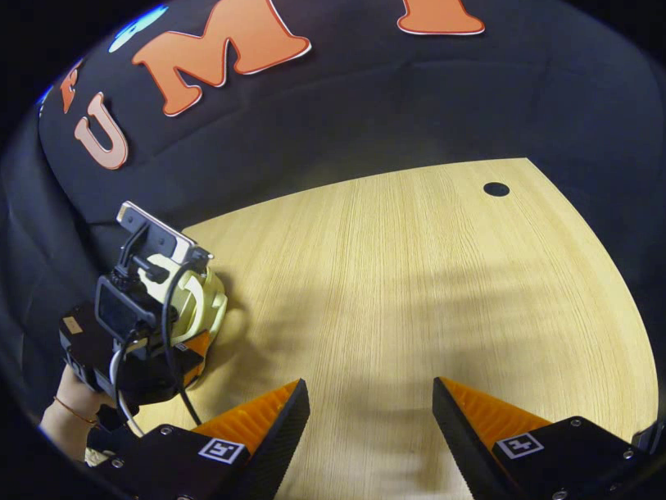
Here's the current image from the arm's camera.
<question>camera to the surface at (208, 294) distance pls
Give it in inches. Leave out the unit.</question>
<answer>17.4</answer>
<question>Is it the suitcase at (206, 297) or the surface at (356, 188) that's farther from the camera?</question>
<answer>surface at (356, 188)</answer>
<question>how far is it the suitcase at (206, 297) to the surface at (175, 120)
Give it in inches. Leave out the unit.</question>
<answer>18.3</answer>
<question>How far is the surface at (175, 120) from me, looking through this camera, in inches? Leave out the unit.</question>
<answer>18.3</answer>
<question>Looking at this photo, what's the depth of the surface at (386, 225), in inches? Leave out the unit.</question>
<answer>19.0</answer>
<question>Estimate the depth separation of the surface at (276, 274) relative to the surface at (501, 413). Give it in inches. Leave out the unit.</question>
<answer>16.5</answer>
